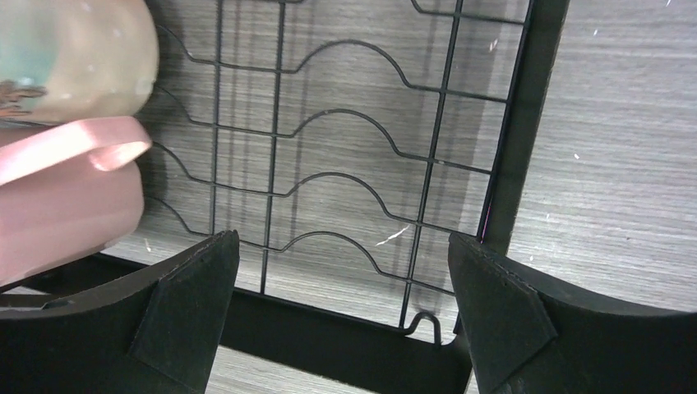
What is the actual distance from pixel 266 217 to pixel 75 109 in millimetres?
112

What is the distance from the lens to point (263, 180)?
23.7cm

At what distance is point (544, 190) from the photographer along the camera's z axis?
200 millimetres

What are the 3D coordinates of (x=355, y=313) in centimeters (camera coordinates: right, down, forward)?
(0.5, 7.9, 24.4)

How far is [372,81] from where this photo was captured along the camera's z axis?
0.21m

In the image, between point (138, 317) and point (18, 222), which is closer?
point (138, 317)

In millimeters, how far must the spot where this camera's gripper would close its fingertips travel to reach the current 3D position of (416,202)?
82

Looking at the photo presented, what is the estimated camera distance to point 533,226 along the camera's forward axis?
205mm

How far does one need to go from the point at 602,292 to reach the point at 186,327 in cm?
22.1

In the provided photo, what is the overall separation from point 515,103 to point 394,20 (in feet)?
0.27

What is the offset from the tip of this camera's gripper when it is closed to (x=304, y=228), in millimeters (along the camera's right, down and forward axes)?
(-27, 2, 88)

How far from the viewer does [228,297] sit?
0.451 feet

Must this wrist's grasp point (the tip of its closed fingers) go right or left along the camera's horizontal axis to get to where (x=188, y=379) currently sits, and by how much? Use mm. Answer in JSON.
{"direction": "left", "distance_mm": 44}

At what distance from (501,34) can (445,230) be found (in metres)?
0.11

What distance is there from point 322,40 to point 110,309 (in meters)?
0.18

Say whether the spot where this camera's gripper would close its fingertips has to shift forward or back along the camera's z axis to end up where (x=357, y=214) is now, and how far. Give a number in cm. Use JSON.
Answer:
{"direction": "forward", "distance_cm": 7.8}

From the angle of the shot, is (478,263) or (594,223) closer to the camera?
(478,263)

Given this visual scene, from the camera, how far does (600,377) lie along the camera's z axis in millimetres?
61

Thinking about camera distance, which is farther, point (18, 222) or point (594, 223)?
point (594, 223)

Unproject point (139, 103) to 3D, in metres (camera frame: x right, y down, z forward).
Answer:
(-0.123, -0.057, 0.207)

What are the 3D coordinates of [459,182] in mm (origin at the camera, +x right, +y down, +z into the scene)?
(65, -10, 209)

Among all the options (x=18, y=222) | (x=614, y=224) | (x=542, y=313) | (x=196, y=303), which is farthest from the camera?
(x=614, y=224)

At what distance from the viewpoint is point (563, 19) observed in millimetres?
177

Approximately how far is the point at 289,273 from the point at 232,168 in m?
0.08

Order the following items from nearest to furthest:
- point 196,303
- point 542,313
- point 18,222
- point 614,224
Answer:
point 542,313 → point 196,303 → point 18,222 → point 614,224

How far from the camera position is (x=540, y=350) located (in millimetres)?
78

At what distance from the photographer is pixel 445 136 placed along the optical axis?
0.673 feet
